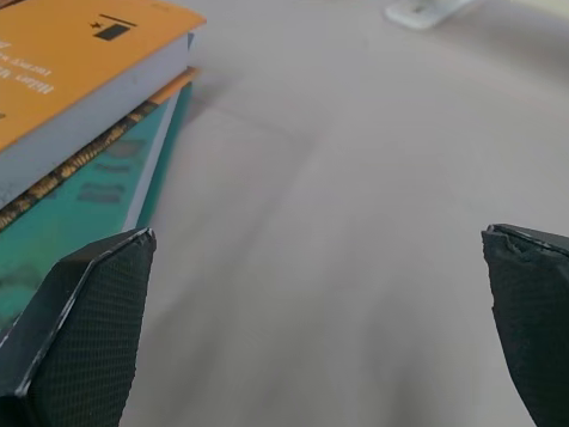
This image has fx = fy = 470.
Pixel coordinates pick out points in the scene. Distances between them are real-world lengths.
line length pixel (26, 135) to pixel (126, 194): 42 millimetres
pixel (205, 129) observed depth: 256 millimetres
pixel (355, 223) z-depth: 214 millimetres
